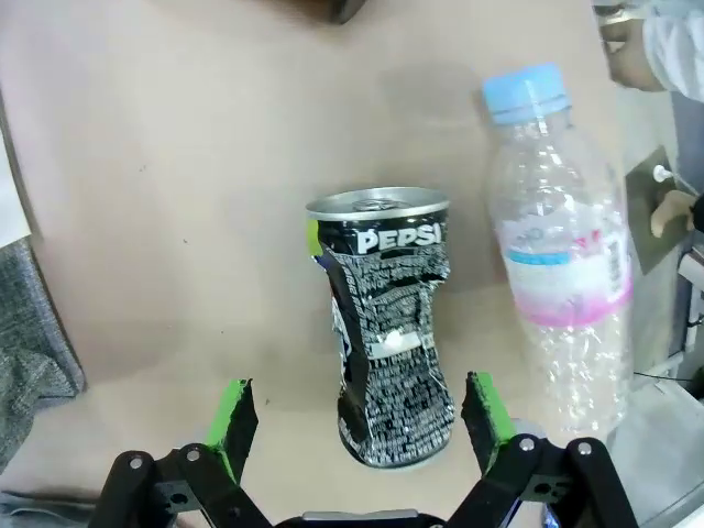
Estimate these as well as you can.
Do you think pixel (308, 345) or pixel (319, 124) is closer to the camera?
Pixel (319, 124).
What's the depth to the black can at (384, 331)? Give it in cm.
About 13.6 centimetres from the camera.
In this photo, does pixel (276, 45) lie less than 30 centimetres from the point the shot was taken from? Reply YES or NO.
YES.
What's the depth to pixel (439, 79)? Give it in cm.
I'd estimate 14.9 centimetres.
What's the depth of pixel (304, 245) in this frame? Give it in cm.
Depth: 16.8 centimetres.
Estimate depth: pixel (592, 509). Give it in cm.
7.0 centimetres.
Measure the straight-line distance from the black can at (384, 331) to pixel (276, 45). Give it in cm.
Estimated: 12.0 centimetres.
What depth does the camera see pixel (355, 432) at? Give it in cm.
Somewhere near 15.0 centimetres.
